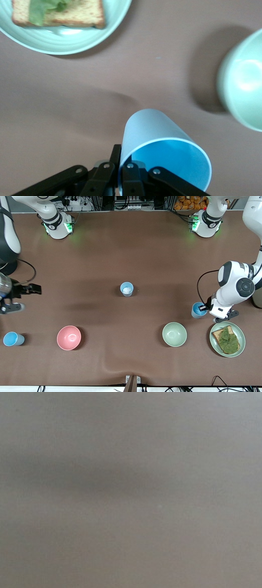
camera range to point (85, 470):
0.48 m
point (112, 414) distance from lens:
0.46 m
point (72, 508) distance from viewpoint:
0.50 m
